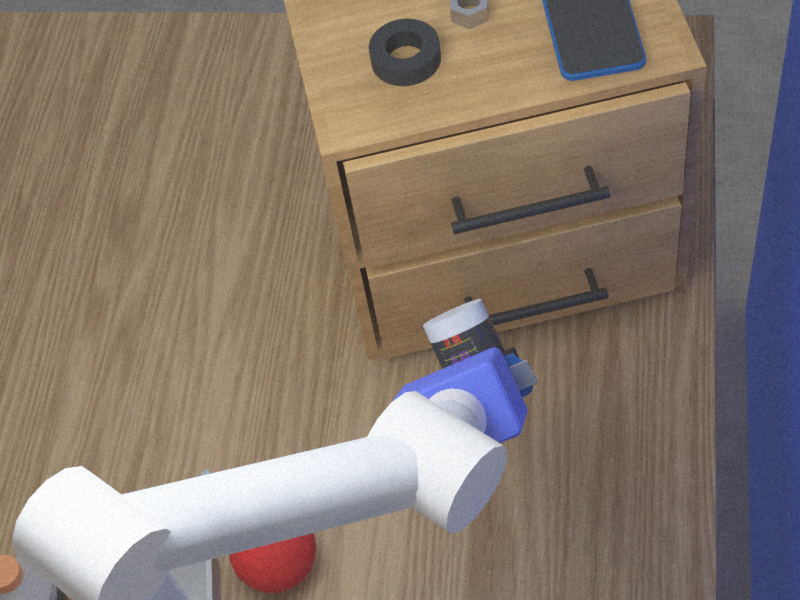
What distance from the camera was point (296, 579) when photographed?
1359 millimetres

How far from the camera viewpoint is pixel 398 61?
128.2 cm

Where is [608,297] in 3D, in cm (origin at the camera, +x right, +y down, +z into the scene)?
(19.9, -0.2, 143.8)

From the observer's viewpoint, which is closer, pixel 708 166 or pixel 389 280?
pixel 389 280

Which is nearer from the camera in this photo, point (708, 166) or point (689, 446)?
point (689, 446)

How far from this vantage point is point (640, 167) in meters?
1.342

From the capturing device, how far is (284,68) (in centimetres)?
176.1

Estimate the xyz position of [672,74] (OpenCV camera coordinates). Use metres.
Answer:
(0.229, -0.189, 1.268)

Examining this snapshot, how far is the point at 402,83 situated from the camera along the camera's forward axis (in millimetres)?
1288

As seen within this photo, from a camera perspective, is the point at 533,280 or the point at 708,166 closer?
the point at 533,280

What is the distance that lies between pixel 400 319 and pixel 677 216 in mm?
280

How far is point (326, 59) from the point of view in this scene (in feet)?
4.324

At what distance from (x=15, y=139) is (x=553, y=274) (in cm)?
67.9

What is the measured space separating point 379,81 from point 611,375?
39.4 cm

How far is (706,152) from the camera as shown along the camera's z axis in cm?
162.8

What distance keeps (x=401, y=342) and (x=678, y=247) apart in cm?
28.8

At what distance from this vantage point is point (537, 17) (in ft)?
4.329

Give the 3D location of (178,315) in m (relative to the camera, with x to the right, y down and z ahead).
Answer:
(-0.232, 0.016, 1.581)

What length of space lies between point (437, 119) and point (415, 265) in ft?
0.577

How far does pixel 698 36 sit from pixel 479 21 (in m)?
0.489

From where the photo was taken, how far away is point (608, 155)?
1319mm
